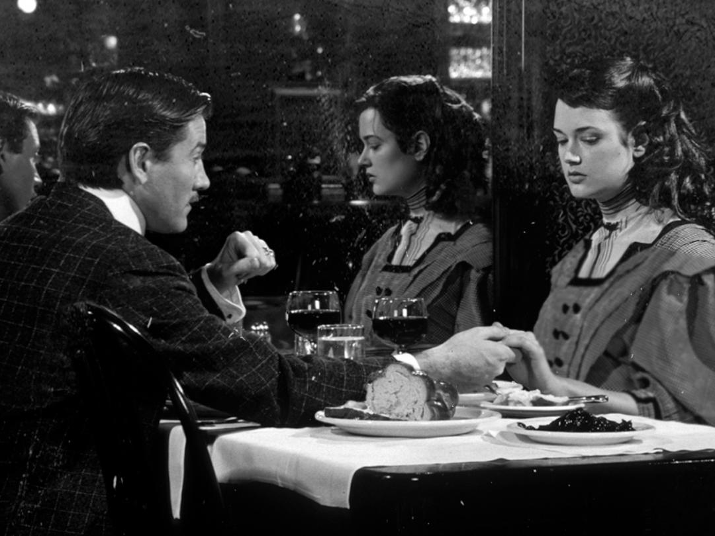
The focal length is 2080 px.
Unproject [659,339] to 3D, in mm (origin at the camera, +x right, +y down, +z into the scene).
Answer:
(777, 185, 5352)

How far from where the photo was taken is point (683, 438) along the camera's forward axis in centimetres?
363

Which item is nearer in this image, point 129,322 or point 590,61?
point 129,322

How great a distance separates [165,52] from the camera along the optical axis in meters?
5.86

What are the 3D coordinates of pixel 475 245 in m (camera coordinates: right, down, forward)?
(0.35, -0.07, 6.21)

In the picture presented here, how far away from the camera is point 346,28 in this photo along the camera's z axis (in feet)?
20.0

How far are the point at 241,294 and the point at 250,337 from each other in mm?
2117

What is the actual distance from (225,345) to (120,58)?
226 cm

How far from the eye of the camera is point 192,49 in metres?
5.88

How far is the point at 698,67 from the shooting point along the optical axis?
17.9ft

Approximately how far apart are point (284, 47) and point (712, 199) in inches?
53.7

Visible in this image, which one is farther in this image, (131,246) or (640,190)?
(640,190)

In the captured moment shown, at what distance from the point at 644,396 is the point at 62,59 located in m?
1.84

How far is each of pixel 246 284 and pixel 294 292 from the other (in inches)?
38.1

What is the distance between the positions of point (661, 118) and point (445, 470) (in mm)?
2585

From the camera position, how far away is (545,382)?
209 inches

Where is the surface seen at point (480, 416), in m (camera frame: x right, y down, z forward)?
(0.24, 0.29, 4.11)

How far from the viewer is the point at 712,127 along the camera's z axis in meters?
5.40

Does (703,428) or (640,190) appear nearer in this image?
(703,428)

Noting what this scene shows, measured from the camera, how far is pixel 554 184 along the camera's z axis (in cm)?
584

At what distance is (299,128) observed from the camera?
6036mm

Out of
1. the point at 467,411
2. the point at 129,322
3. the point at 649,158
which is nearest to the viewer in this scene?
the point at 129,322

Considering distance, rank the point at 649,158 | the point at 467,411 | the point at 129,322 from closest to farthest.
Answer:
the point at 129,322 → the point at 467,411 → the point at 649,158
